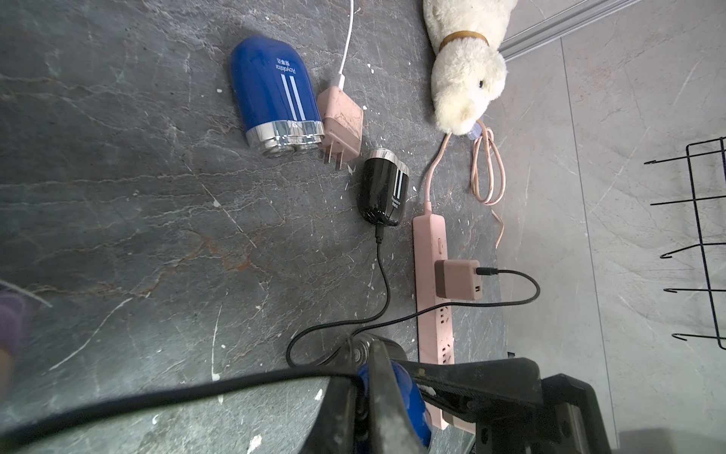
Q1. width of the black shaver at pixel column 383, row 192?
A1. 5.1 cm.

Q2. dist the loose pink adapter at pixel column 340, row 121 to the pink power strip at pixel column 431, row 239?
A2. 17.7 cm.

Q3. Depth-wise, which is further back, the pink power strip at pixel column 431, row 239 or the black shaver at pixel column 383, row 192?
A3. The pink power strip.

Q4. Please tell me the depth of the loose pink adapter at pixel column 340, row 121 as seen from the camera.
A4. 20.7 cm.

